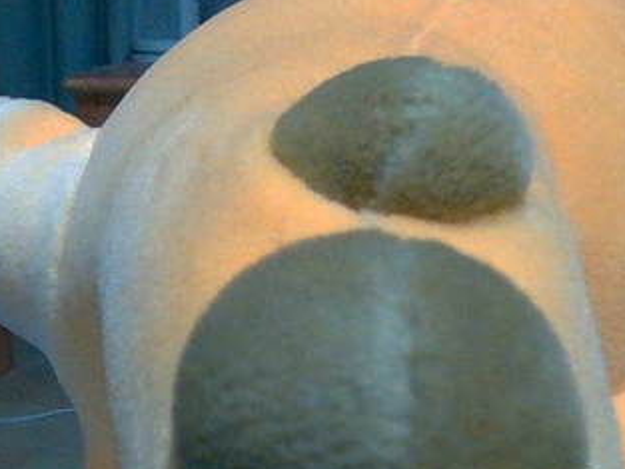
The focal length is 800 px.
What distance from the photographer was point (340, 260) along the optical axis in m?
0.06

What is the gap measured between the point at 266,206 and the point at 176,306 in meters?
0.01

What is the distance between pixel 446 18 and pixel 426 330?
71mm

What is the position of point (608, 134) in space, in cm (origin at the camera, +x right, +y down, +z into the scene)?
(4.1, -1.4, 11.4)

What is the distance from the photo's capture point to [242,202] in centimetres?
6.5

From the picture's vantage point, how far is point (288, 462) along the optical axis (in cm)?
4.8

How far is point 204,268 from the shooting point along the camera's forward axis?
6.3 centimetres

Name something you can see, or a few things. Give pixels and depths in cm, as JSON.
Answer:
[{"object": "plush toy", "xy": [412, 392], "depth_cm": 5.0}]

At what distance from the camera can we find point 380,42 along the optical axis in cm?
10.2

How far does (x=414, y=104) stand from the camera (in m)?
0.06

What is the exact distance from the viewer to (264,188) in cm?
6.5

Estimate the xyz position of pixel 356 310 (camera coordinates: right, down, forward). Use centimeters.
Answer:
(0.3, 0.5, 5.3)

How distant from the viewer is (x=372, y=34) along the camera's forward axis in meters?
0.10
